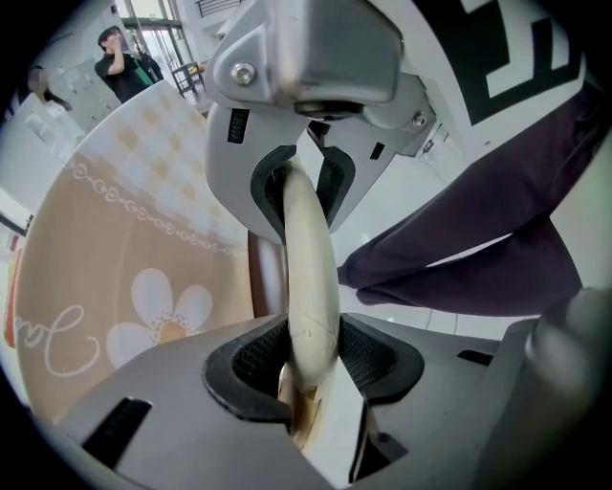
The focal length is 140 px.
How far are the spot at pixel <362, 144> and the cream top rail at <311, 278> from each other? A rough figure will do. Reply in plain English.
Taking depth into account, the spot at pixel <362, 144> and the cream top rail at <311, 278> are 8 centimetres apart.

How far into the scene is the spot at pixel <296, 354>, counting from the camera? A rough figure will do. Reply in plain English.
Looking through the camera, the spot at pixel <296, 354> is about 7 centimetres away.

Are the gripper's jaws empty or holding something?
Holding something

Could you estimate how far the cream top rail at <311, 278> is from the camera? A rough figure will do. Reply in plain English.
The camera sees the cream top rail at <311, 278> at a depth of 8 centimetres.

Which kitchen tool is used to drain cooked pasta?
A colander

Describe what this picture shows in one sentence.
A grey gripper with black pads holds a curved cream bar beside a round surface decorated with a flower and checks, with people in the background.

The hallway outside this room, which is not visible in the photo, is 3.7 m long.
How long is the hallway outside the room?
3.7 m

